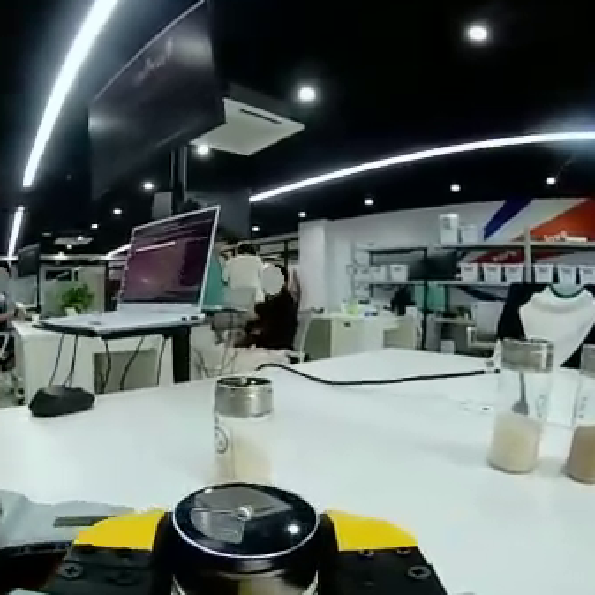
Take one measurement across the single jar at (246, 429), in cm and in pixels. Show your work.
Physical span ≈ 4.1 cm
Endpoints: (214, 429), (269, 429)
Span in pixels = 269 − 214 = 55 px
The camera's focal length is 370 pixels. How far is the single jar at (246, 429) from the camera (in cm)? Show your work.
Distance from the camera = focal length × physical span ÷ span in pixels = 370 × 4.1 ÷ 55 = 27.6 cm
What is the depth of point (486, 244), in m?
4.229
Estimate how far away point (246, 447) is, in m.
0.271
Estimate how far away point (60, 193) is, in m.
4.693
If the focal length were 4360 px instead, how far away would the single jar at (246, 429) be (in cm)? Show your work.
Distance from the camera = focal length × physical span ÷ span in pixels = 4360 × 4.1 ÷ 55 = 325.0 cm
